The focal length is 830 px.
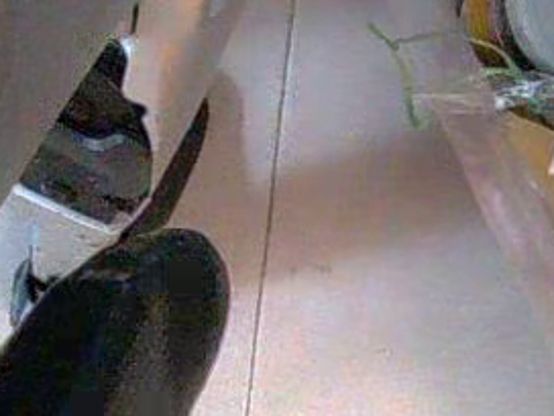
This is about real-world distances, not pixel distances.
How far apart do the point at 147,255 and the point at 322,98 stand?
1.714 ft

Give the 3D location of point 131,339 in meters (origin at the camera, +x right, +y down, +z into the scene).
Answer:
(-0.013, 0.012, 0.074)

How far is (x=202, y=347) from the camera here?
94mm

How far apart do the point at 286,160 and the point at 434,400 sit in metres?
0.198

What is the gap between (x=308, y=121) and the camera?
1.968 feet

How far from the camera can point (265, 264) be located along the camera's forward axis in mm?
591

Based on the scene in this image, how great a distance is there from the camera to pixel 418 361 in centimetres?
56.5

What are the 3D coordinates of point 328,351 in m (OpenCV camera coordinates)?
(0.036, 0.100, 0.577)

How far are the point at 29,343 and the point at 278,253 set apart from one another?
51.9cm

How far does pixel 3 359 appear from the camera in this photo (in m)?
0.073

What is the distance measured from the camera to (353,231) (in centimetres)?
59.1

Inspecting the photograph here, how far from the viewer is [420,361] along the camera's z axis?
565mm

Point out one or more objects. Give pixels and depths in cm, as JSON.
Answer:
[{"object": "tiled floor", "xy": [353, 380], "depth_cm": 57.0}]

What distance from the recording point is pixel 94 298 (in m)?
0.078
